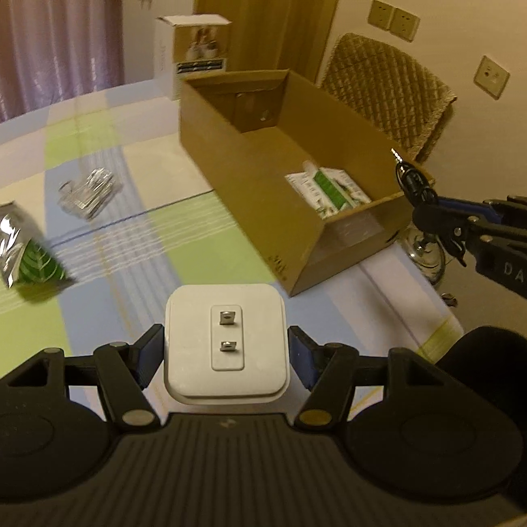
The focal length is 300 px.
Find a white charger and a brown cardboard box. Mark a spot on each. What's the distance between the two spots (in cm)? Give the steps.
White charger: pixel (227, 352), depth ≈ 13.1 cm
Brown cardboard box: pixel (229, 108), depth ≈ 48.9 cm
Gap in the image plane ≈ 30.5 cm
Depth gap = 48.9 - 13.1 = 35.8 cm
Distance = √(gap in the image plane² + depth gap²) = √(30.5² + 35.8²) = 47.0 cm
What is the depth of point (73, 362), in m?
0.088
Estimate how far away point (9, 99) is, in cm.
106.5
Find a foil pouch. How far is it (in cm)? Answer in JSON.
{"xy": [4, 229], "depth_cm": 30.8}
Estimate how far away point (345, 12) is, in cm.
69.5
